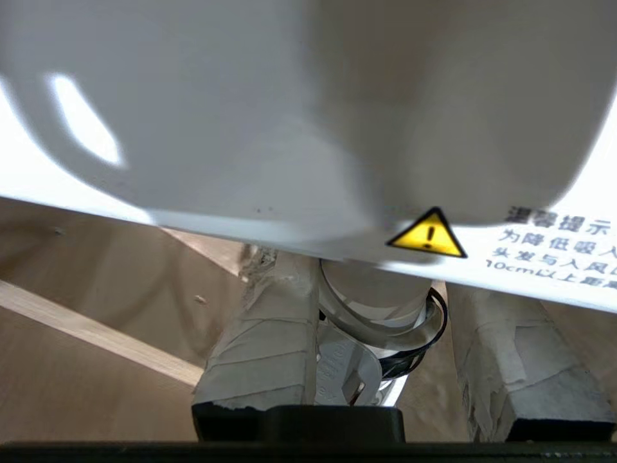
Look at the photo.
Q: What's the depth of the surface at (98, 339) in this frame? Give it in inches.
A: It's 10.1 inches away.
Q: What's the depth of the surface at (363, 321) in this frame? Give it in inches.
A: It's 4.7 inches away.
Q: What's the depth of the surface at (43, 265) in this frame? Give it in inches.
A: It's 9.9 inches away.
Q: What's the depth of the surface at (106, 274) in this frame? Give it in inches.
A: It's 10.9 inches away.
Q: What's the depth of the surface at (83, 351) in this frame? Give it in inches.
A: It's 9.8 inches away.
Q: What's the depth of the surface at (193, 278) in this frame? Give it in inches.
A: It's 13.2 inches away.
